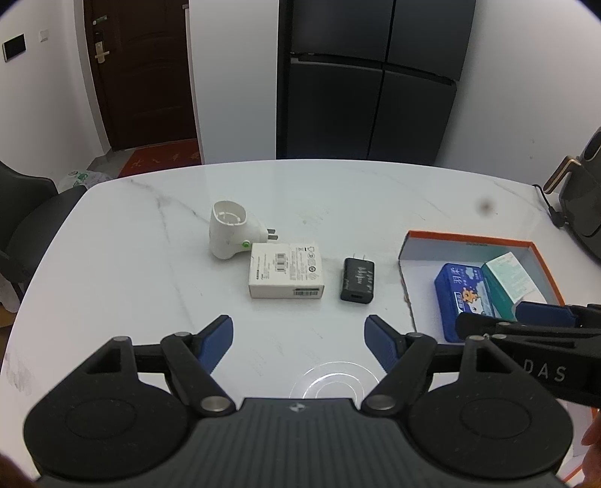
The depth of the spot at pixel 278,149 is 128.3 cm.
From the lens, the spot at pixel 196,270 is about 31.3 cm away.
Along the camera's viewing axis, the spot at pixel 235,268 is 31.8 cm out.
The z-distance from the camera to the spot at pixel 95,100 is 145.8 cm.
